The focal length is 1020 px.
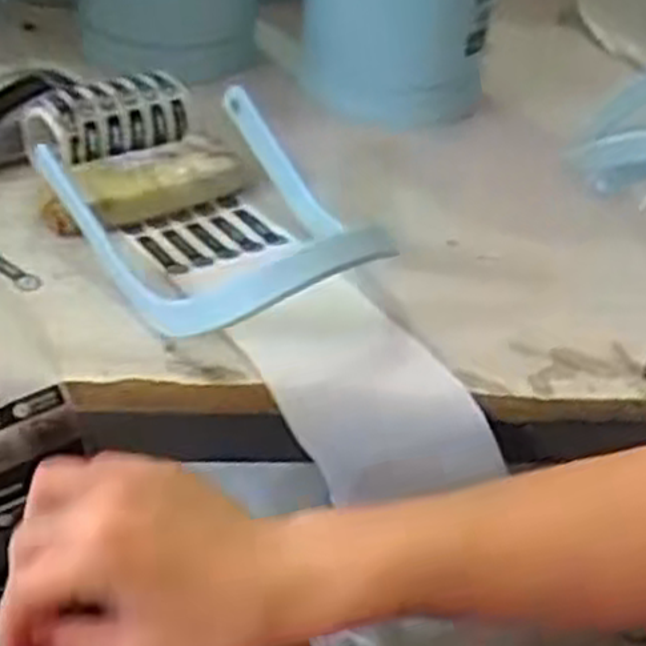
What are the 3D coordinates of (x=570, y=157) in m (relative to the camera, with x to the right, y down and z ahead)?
(0.187, -0.125, 0.801)

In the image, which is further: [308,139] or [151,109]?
[308,139]

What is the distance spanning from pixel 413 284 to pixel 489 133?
23.5 centimetres

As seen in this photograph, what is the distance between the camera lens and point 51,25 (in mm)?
911

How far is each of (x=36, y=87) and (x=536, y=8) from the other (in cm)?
54.0

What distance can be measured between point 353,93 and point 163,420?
0.381 m

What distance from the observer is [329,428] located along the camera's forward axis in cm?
57.3

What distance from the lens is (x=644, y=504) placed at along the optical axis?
1.437 ft

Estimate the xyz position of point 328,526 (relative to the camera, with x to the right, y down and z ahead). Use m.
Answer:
(0.002, 0.084, 0.417)

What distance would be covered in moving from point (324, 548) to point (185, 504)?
0.195ft

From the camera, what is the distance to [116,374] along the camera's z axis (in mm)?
549

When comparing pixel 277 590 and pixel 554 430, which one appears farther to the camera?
pixel 554 430

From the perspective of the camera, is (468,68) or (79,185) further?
(468,68)

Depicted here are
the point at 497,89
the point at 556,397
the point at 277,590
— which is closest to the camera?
the point at 277,590

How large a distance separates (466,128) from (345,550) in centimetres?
49.9

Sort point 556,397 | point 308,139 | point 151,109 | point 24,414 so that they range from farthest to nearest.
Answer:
point 308,139 → point 151,109 → point 556,397 → point 24,414

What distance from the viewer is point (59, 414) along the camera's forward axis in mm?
539

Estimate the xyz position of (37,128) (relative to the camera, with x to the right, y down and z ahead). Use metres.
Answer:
(-0.194, -0.133, 0.684)

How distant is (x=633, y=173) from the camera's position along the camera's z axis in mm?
778

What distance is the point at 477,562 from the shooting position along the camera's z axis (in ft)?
1.399

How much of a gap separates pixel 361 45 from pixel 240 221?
8.63 inches

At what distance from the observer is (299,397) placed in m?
0.563

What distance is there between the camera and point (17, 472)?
53.8cm
